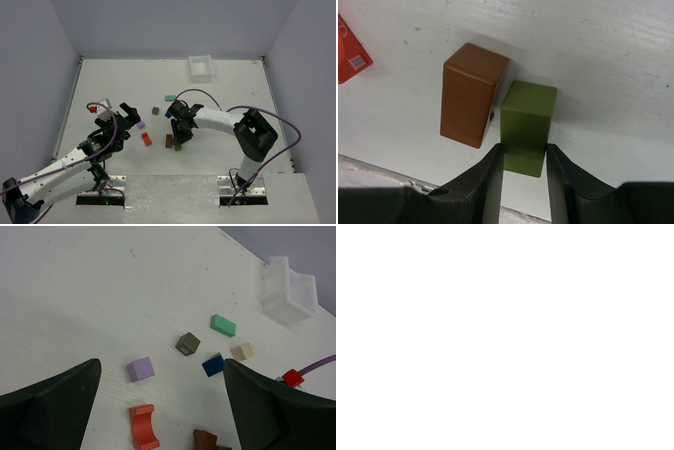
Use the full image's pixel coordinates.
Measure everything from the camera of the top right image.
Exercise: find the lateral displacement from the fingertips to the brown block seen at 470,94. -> Left by 3.1 cm
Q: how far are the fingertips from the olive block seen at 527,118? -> 2.6 cm
